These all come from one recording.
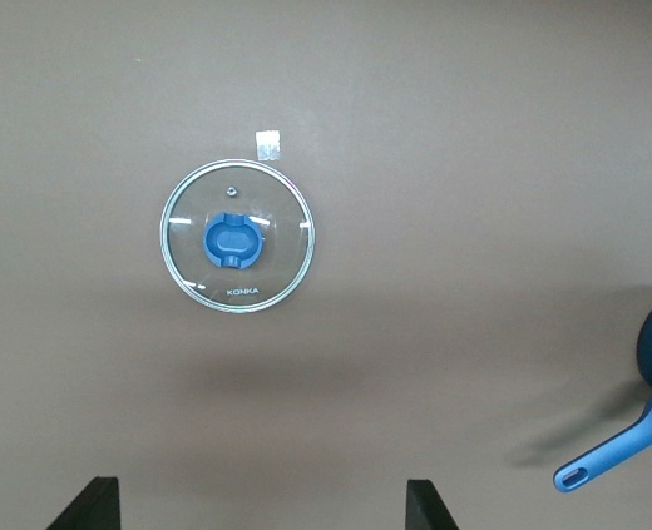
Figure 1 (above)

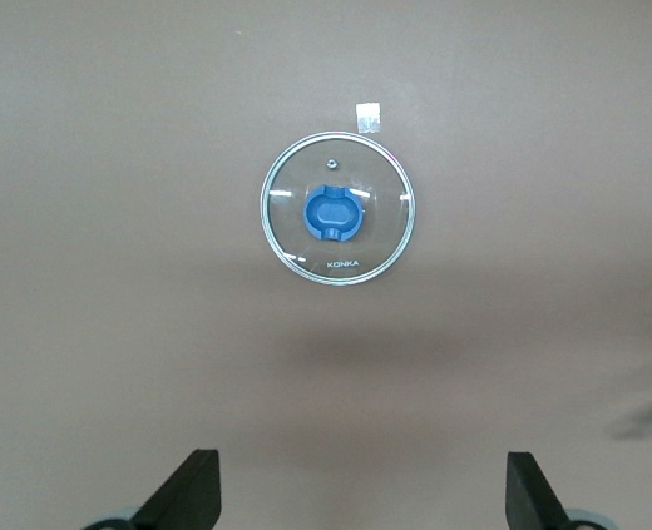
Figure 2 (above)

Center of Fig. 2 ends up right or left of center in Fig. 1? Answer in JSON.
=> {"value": "left"}
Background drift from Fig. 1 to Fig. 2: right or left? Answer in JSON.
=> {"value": "right"}
